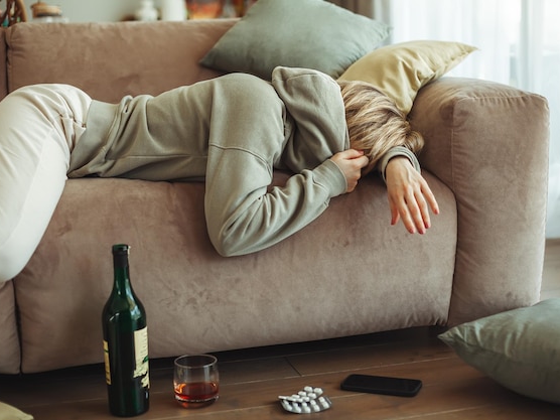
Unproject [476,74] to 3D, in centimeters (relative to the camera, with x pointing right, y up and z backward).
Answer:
(80, 56, -302)

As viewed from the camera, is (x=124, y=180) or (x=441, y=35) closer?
(x=124, y=180)

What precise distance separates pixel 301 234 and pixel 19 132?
621 millimetres

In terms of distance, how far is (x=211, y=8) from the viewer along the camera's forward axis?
4143mm

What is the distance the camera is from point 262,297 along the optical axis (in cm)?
160

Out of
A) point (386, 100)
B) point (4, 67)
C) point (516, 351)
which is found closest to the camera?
point (516, 351)

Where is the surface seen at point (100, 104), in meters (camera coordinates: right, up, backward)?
(-0.42, 0.25, -1.75)

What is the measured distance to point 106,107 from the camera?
1.74 meters

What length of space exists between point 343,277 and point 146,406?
0.50 metres

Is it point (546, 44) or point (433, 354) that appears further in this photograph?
point (546, 44)

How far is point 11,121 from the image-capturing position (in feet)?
5.02

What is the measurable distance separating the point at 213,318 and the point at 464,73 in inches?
75.3

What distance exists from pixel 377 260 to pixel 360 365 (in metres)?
0.24

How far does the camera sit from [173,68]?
224cm

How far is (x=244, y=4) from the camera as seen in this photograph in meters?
4.20

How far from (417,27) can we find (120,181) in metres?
2.03

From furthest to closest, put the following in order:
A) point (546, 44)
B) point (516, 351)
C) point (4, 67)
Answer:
point (546, 44) → point (4, 67) → point (516, 351)

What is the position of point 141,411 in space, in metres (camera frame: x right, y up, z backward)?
(-0.27, -0.39, -1.43)

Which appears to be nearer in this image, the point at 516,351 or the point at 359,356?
the point at 516,351

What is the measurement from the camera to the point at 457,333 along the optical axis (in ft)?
5.02

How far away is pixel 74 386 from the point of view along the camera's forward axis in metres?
1.58

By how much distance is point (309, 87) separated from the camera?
1633 millimetres

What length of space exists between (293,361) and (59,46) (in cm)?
118
